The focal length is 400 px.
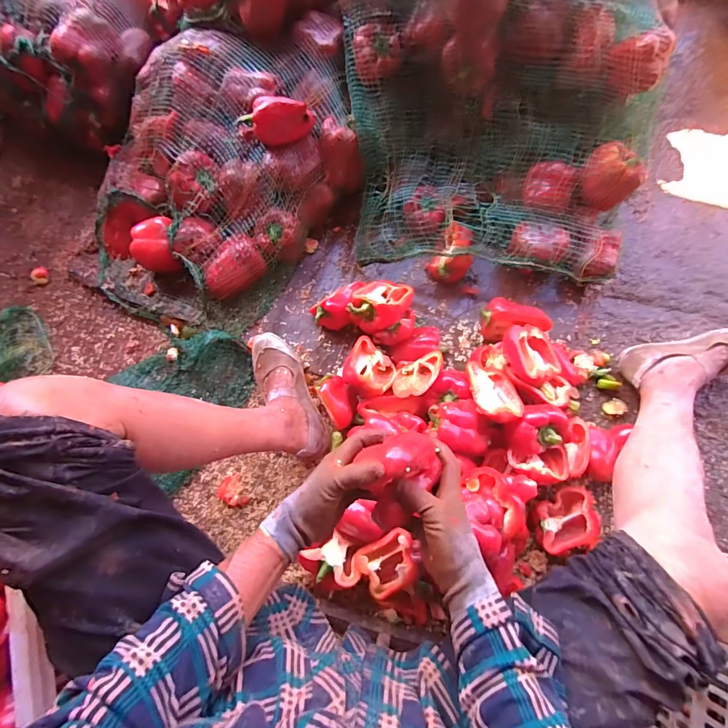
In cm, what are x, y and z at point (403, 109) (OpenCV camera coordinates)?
(7.3, -46.8, 73.6)

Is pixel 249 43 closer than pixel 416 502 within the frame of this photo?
No

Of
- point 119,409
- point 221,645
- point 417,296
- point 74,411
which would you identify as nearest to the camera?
point 221,645

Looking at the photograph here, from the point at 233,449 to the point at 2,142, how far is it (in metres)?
1.047

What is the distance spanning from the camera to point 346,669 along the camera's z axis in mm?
356

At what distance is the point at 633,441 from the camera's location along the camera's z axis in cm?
60.5

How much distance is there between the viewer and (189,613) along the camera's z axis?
336 millimetres

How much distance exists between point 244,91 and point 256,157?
119 mm

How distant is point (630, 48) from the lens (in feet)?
2.039

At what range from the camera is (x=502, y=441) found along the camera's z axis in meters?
0.665

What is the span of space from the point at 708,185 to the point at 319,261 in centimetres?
87.7

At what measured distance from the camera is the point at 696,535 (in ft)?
1.431

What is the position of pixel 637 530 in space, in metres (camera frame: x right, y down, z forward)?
(0.310, 0.188, 0.454)

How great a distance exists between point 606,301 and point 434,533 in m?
0.649

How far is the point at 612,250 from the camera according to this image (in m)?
0.737

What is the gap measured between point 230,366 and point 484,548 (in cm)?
55.4

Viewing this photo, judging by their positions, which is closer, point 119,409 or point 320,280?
point 119,409

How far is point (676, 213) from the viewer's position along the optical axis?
34.27 inches

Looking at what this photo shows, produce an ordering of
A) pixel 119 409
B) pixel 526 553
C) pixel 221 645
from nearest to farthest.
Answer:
pixel 221 645 → pixel 119 409 → pixel 526 553

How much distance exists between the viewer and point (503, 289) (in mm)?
815

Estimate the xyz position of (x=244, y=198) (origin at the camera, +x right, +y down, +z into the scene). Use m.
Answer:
(-0.221, -0.305, 0.739)

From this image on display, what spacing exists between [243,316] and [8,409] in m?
0.482
